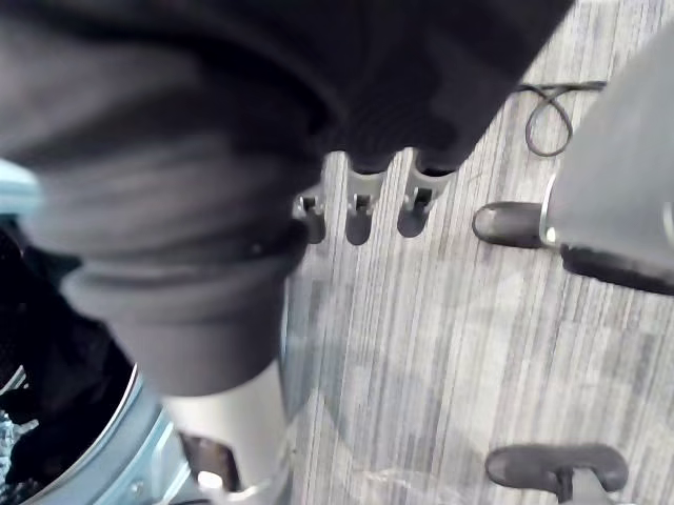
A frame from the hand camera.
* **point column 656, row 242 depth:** 19 centimetres
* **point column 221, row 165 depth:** 5 centimetres
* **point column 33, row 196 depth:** 24 centimetres
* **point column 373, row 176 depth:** 14 centimetres
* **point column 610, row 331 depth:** 49 centimetres
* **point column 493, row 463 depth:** 56 centimetres
